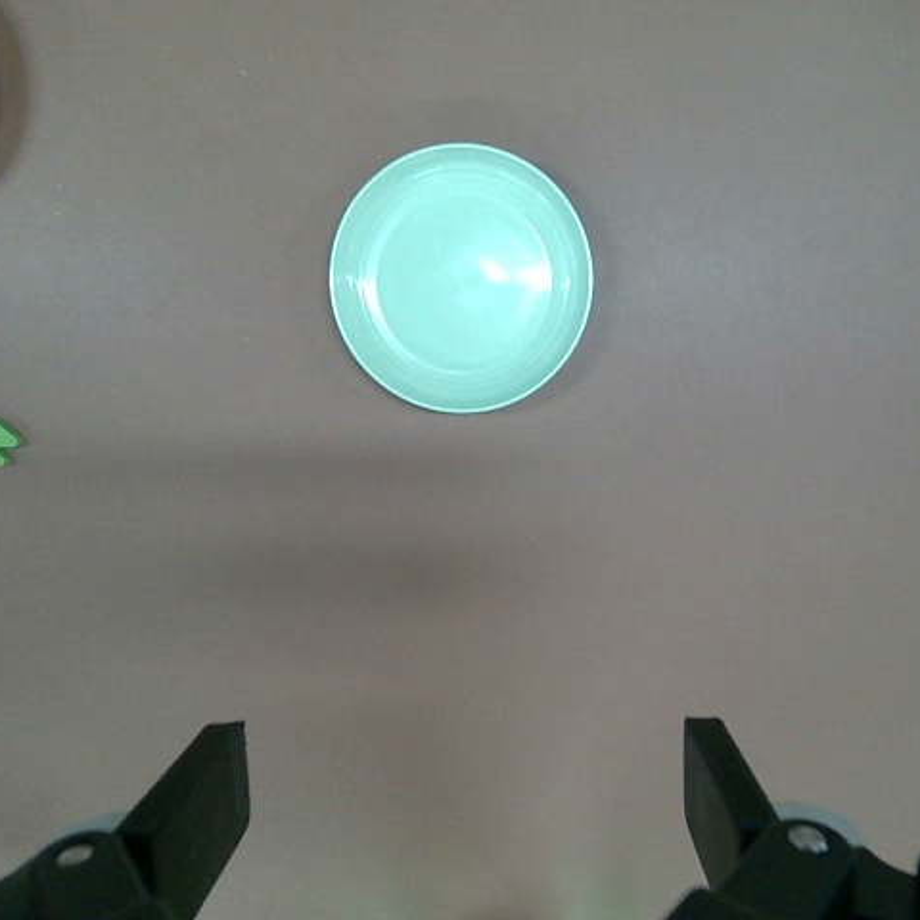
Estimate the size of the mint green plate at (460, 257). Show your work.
True size ≈ 19.7 cm
Edge pixels: (460, 144), (460, 411)
Apparent size = 411 - 144 = 267 px
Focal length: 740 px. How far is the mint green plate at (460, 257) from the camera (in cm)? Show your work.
Depth = focal length × true size / apparent size = 740 × 19.7 / 267 = 54.6 cm
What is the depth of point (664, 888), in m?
0.652
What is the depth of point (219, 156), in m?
0.571
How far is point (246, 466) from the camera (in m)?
0.607
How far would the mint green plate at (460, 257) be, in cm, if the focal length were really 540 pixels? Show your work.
Depth = focal length × true size / apparent size = 540 × 19.7 / 267 = 39.8 cm
